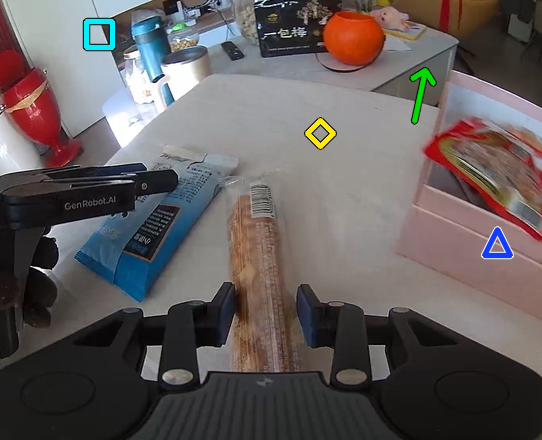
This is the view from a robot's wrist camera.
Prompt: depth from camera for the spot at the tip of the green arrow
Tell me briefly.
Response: Close to 71.6 centimeters.

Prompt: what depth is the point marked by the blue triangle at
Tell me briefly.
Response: 13.5 centimeters or so.

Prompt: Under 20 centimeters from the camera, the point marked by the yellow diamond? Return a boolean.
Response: False

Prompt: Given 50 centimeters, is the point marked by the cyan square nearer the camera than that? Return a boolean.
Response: False

